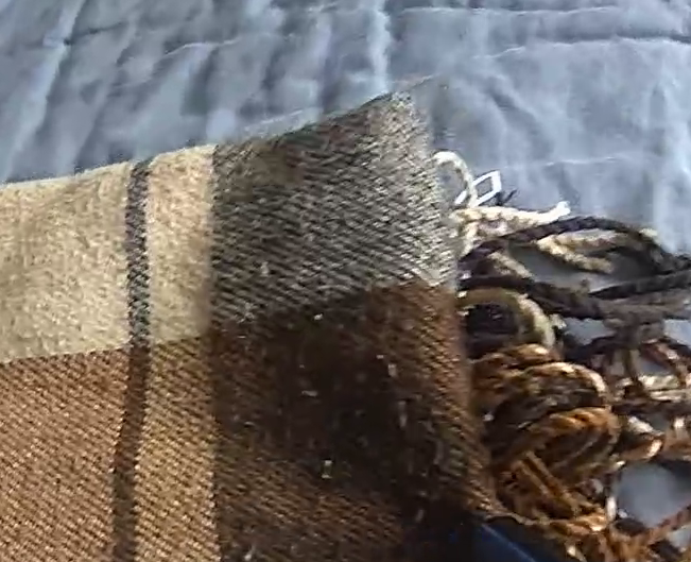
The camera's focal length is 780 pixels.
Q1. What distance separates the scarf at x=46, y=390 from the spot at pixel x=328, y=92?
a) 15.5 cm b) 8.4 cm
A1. a

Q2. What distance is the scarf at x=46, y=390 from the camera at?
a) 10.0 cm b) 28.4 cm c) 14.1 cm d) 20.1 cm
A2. d

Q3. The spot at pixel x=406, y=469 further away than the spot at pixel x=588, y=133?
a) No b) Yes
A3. a

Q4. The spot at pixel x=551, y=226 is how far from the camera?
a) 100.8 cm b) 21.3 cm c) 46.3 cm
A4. b

